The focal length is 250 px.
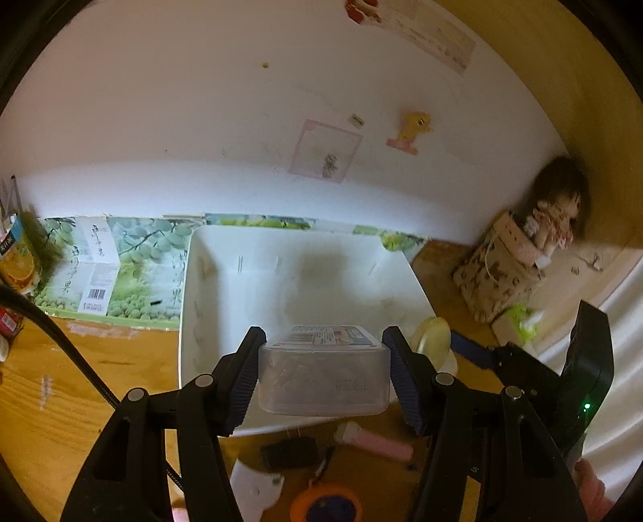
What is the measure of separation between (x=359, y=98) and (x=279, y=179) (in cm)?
13.2

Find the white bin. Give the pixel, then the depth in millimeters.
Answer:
[203,289], 315 millimeters

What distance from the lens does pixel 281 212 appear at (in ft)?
1.031

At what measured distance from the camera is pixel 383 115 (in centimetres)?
23.7

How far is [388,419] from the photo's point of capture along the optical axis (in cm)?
27.9

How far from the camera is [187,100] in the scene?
0.175 m

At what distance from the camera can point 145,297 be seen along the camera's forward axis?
0.281 meters

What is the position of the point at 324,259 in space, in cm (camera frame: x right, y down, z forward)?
(0.3, -1.4, 38.9)

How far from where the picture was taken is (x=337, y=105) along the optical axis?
0.220 m

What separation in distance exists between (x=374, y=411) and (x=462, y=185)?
378mm

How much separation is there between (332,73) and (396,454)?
16.99 inches

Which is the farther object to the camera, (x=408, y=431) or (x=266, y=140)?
(x=408, y=431)

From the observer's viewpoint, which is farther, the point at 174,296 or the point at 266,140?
the point at 174,296

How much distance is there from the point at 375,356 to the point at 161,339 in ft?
0.927

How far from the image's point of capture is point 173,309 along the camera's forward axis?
0.288m

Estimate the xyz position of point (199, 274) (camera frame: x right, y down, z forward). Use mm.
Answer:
(-165, 9, 306)

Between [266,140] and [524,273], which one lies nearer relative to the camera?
[266,140]

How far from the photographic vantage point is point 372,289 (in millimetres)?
428

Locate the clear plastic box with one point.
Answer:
[324, 378]
